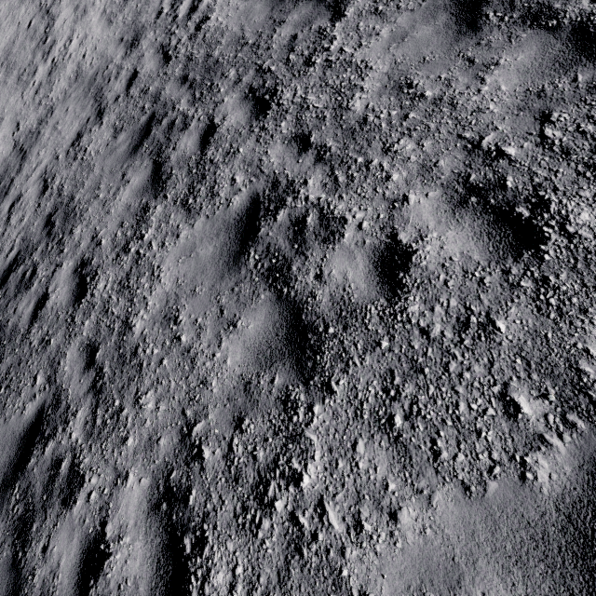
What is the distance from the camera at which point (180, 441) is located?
3.04 metres

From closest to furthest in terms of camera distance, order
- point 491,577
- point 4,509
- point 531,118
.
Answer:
point 491,577 < point 531,118 < point 4,509

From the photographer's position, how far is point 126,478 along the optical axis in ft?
10.2

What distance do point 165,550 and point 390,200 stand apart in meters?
3.98

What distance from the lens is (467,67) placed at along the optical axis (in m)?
3.47

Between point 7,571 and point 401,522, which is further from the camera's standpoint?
point 7,571

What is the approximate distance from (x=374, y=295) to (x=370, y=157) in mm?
1773

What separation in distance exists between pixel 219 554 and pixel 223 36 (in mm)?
8568

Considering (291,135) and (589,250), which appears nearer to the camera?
(589,250)

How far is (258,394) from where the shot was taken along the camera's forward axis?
2.90m

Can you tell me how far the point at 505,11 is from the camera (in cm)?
356

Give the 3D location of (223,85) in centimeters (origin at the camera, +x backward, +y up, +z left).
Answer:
(-551, 393, 139)

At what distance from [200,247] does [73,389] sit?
255cm

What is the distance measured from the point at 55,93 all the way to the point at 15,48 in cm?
439

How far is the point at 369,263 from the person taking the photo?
2.99 metres

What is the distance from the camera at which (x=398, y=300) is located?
107 inches

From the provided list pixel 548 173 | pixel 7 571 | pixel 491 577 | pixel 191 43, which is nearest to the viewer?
pixel 491 577

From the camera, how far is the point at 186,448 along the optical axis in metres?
2.98

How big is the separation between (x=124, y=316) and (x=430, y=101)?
476cm

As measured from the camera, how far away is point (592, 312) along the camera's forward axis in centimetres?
213

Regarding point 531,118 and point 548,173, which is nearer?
point 548,173

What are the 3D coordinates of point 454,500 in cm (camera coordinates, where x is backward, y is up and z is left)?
(-203, -138, -107)

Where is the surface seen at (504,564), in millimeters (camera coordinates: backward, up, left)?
(-1823, -1632, -1262)
